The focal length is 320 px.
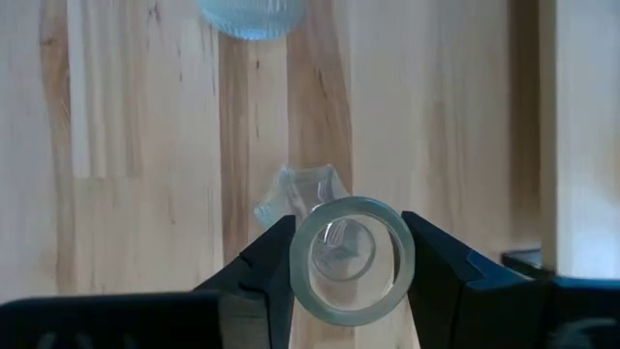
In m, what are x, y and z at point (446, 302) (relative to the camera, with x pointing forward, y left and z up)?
(0.072, -0.030, -0.030)

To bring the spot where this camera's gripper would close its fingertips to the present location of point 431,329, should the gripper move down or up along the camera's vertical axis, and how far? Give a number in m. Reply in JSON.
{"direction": "down", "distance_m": 0.021}

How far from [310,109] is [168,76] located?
93 mm

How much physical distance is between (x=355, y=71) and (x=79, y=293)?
0.745 ft

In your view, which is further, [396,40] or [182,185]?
[396,40]

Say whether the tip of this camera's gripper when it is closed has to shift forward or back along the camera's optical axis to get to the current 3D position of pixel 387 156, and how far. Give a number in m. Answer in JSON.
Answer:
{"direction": "forward", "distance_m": 0.112}

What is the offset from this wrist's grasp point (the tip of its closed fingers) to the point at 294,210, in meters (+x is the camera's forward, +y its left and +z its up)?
(0.103, 0.025, -0.006)

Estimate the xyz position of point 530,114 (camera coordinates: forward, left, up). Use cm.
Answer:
(23.8, -16.4, 4.6)

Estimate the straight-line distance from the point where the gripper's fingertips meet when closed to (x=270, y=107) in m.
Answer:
0.124

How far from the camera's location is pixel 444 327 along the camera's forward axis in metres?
0.074

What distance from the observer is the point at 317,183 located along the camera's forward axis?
21.4 cm

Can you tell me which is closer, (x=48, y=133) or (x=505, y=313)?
(x=505, y=313)

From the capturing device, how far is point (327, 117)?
215 millimetres

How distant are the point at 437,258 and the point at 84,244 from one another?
8.25 inches

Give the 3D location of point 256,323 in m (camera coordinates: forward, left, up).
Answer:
(0.063, 0.012, -0.030)

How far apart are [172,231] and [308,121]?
4.46 inches

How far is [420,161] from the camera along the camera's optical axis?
0.225 meters

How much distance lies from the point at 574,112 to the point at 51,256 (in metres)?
0.333

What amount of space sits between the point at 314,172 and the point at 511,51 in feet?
0.577

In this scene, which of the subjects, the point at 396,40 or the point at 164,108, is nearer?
the point at 164,108

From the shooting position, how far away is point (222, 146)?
0.204 meters

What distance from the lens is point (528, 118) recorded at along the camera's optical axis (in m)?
0.238

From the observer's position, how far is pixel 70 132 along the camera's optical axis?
19.0 centimetres

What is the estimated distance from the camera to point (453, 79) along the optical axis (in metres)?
0.228

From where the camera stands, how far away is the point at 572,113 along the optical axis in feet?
0.630
